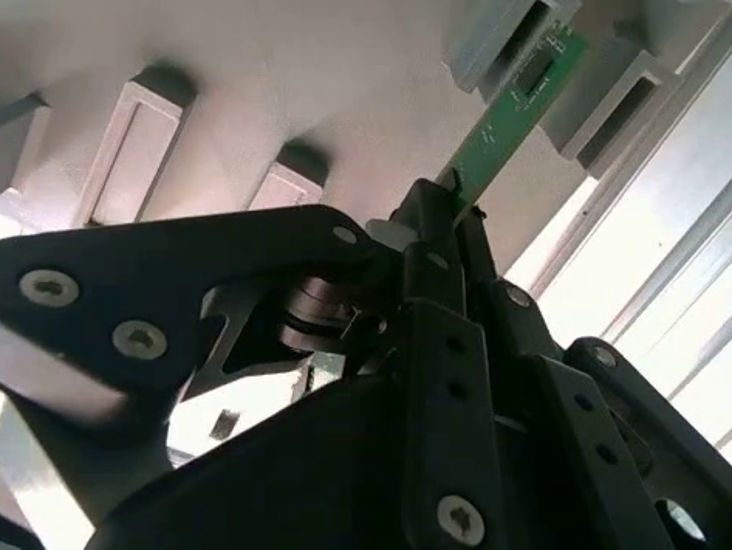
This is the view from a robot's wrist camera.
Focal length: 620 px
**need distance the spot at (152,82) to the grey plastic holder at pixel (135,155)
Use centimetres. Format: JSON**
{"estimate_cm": 2.3}

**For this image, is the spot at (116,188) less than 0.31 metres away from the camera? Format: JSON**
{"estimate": true}

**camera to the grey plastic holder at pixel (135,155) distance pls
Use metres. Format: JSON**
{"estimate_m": 0.190}

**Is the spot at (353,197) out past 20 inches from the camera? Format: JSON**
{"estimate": false}

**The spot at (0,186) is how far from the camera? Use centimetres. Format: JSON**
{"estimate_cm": 19.7}

